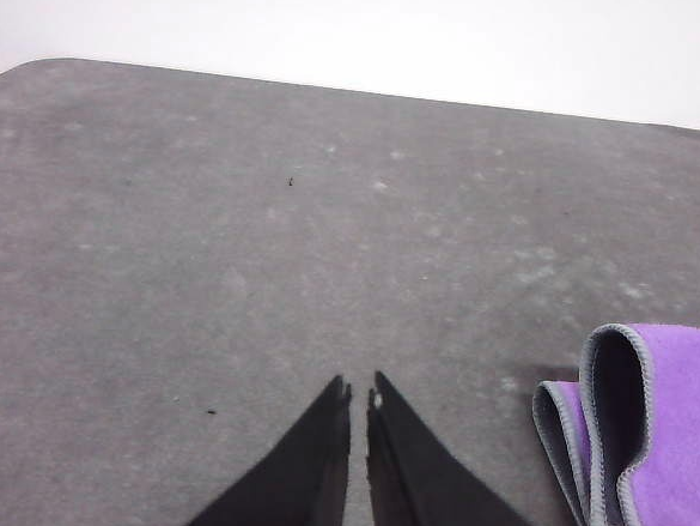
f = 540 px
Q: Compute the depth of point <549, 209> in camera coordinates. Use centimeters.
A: approximately 47.7 centimeters
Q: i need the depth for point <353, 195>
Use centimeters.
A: approximately 46.0 centimeters
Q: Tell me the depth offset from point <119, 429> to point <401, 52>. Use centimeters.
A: approximately 43.1 centimeters
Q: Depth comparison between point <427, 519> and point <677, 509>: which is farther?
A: point <677, 509>
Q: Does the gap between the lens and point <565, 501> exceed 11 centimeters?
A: yes
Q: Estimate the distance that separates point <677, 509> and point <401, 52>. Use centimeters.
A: approximately 58.6 centimeters
